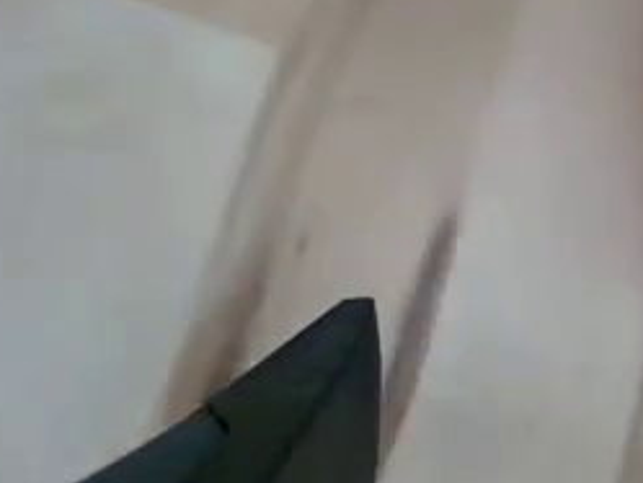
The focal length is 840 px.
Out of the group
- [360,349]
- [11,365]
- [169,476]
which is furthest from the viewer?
[11,365]

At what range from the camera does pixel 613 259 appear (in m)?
0.16

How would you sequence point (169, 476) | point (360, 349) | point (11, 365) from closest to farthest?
point (169, 476)
point (360, 349)
point (11, 365)

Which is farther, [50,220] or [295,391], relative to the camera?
[50,220]

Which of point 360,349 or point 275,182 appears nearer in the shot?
point 360,349

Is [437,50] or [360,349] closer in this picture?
[360,349]

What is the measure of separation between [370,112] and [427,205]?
0.071ft

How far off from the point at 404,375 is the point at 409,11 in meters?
0.07

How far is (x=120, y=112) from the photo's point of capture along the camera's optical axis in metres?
0.17

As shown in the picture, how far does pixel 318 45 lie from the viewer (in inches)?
6.61

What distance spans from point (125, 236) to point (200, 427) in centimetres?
9.5

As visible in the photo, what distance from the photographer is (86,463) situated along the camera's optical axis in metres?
0.16

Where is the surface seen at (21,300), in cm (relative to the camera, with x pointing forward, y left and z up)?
(16.2, 5.3, -1.0)

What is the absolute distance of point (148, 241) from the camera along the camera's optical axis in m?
0.16

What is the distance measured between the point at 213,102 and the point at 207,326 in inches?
1.69

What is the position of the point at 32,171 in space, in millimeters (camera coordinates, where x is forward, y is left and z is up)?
(164, 52, 13)

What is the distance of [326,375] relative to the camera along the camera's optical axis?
0.268 ft

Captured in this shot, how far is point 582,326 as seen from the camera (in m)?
0.16

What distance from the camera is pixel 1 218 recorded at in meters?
0.16

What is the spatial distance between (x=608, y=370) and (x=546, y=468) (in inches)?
0.90

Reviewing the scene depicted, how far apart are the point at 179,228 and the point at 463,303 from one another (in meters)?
0.06

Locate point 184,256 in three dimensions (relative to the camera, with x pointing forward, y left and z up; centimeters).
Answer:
(16.3, 2.5, -0.3)

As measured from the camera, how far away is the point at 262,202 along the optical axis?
6.46 inches
